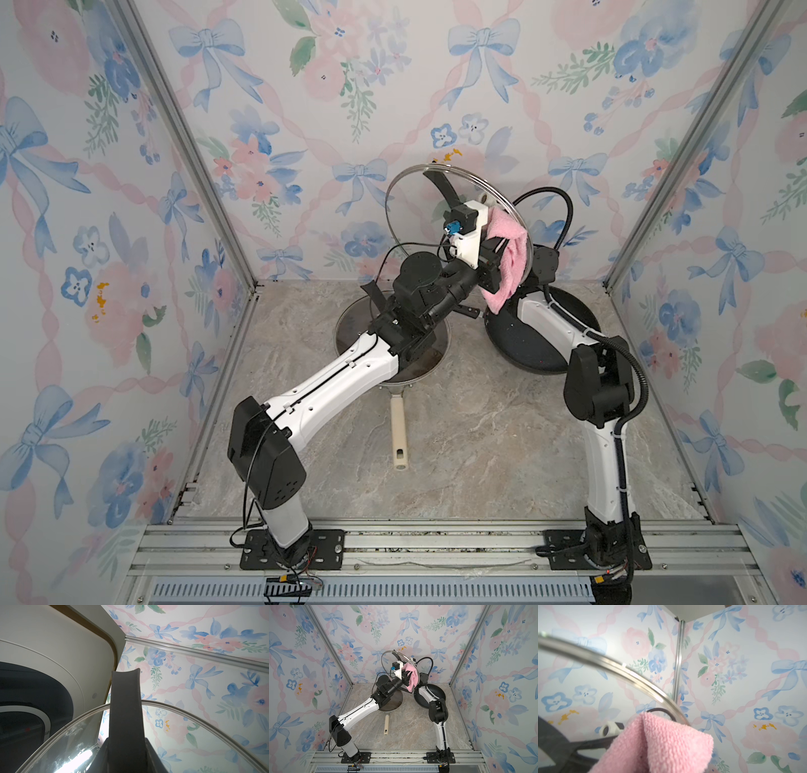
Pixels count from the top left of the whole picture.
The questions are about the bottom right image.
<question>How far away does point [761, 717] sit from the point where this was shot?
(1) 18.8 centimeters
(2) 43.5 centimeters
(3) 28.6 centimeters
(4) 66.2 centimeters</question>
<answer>(2)</answer>
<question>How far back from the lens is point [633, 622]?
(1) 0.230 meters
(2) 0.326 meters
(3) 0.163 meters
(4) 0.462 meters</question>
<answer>(4)</answer>
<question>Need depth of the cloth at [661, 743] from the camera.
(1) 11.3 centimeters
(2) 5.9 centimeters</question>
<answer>(2)</answer>
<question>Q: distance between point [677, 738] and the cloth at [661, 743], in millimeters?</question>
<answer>11 millimeters.</answer>
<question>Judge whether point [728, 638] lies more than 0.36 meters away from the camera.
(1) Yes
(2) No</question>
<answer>(1)</answer>
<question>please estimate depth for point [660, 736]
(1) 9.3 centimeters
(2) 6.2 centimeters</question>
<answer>(2)</answer>
